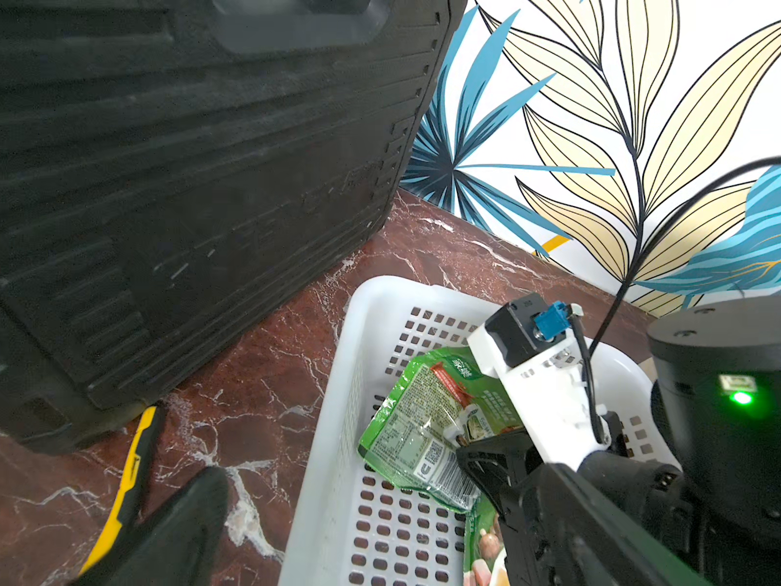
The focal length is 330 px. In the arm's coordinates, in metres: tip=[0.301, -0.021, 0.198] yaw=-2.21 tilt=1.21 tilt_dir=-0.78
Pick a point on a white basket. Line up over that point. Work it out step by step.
White basket: pixel (369, 533)
Spot straight below the gripper: (323, 523)
Error right in the image ~ 0.052 m
Error up in the image ~ 0.009 m, ignoring height (the point only appears below the landing spot because of the viewpoint)
Image right, in the arm's axes = (cos(yaw), sin(yaw)) = (cos(-2.21), sin(-2.21)) = (-0.597, -0.803)
Image up, in the arm's axes = (-sin(yaw), cos(yaw)) = (0.803, -0.597)
Move = error right * image right + error up * image up = 0.052 * (-0.597, -0.803) + 0.009 * (0.803, -0.597) = (-0.024, -0.047) m
Goal = tip + move = (0.301, -0.021) + (-0.024, -0.047) = (0.277, -0.068) m
Length of the move = sqrt((-0.024)**2 + (-0.047)**2) = 0.053 m
Lined up to begin with (within 0.02 m)? 0.053 >= 0.02, so no
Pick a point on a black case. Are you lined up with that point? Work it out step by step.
Black case: pixel (160, 153)
Spot straight below the gripper: (323, 523)
Error right in the image ~ -0.099 m
Error up in the image ~ 0.107 m
Image right, in the arm's axes = (cos(yaw), sin(yaw)) = (cos(-2.21), sin(-2.21)) = (-0.597, -0.803)
Image up, in the arm's axes = (-sin(yaw), cos(yaw)) = (0.803, -0.597)
Move = error right * image right + error up * image up = -0.099 * (-0.597, -0.803) + 0.107 * (0.803, -0.597) = (0.145, 0.016) m
Goal = tip + move = (0.301, -0.021) + (0.145, 0.016) = (0.446, -0.005) m
Length of the move = sqrt(0.145**2 + 0.016**2) = 0.146 m
Lined up (within 0.02 m)? 0.146 >= 0.02, so no
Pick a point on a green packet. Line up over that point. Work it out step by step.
Green packet: pixel (447, 406)
Spot straight below the gripper: (323, 523)
Error right in the image ~ 0.108 m
Error up in the image ~ 0.090 m
Image right, in the arm's axes = (cos(yaw), sin(yaw)) = (cos(-2.21), sin(-2.21)) = (-0.597, -0.803)
Image up, in the arm's axes = (-sin(yaw), cos(yaw)) = (0.803, -0.597)
Move = error right * image right + error up * image up = 0.108 * (-0.597, -0.803) + 0.090 * (0.803, -0.597) = (0.008, -0.140) m
Goal = tip + move = (0.301, -0.021) + (0.008, -0.140) = (0.309, -0.161) m
Length of the move = sqrt(0.008**2 + (-0.140)**2) = 0.140 m
Lined up to begin with (within 0.02 m)? 0.140 >= 0.02, so no
